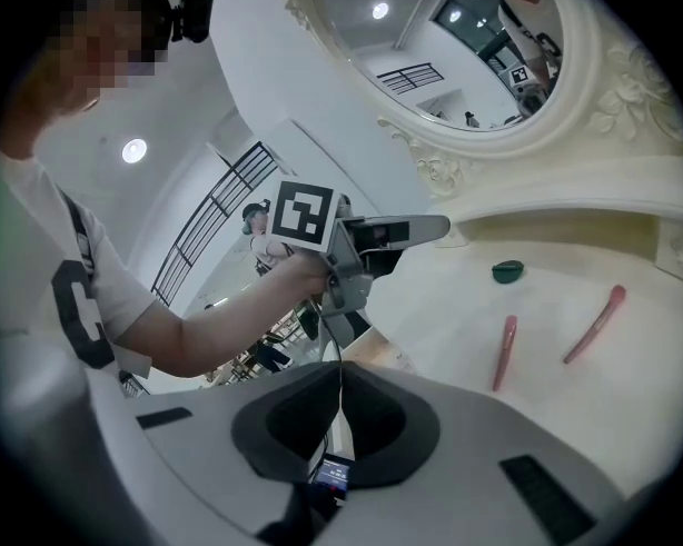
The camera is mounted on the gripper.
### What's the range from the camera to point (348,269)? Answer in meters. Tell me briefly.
About 0.165 metres.

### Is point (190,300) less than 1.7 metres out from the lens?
no

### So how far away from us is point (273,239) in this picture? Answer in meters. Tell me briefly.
0.157 metres, roughly.

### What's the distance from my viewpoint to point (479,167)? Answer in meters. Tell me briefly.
Close to 0.282 metres.

